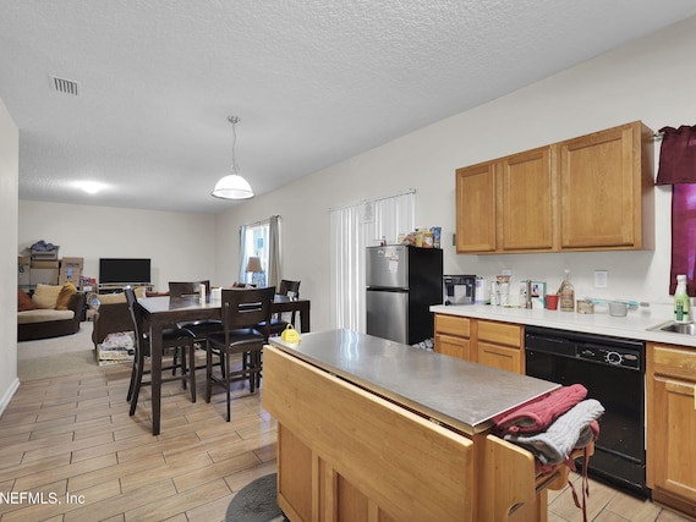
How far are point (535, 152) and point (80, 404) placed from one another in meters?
4.29

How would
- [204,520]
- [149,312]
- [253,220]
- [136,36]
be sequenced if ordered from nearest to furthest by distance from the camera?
1. [204,520]
2. [136,36]
3. [149,312]
4. [253,220]

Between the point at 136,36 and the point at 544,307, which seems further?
the point at 544,307

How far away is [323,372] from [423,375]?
390 mm

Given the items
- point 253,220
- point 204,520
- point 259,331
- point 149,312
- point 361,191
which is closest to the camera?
point 204,520

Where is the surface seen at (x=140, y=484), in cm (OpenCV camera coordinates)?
(-118, 127, 204)

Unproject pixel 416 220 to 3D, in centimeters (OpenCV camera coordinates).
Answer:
(72, -43, 385)

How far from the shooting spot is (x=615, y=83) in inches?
97.8

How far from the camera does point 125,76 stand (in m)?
2.72

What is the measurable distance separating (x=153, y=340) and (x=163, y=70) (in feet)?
6.56

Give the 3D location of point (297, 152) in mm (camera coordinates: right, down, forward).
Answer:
(-637, -1374, 4582)

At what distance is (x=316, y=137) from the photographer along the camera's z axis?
4.08m

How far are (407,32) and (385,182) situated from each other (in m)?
2.09

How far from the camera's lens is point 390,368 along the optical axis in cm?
134

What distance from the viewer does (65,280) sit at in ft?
25.6

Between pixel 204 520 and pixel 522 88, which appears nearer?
pixel 204 520

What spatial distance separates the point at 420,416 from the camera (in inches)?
40.6

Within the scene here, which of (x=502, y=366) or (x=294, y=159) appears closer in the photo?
(x=502, y=366)

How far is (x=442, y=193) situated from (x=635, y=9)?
5.99 feet

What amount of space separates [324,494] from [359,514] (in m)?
0.19

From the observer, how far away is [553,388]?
1145 millimetres

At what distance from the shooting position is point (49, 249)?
301 inches

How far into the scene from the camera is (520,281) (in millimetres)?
2965
